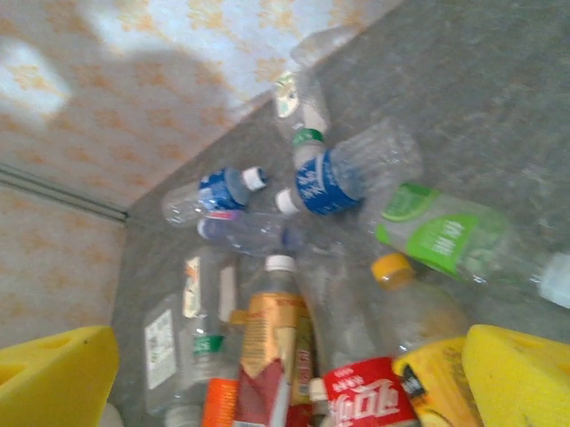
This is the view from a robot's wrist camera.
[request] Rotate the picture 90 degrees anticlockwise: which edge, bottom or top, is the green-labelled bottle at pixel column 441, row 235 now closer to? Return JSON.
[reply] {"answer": "top"}
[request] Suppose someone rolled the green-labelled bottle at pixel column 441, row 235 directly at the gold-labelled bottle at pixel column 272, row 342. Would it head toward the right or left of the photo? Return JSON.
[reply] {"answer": "left"}
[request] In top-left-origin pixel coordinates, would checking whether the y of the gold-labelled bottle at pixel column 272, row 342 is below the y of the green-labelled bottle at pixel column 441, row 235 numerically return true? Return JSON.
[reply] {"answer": "no"}
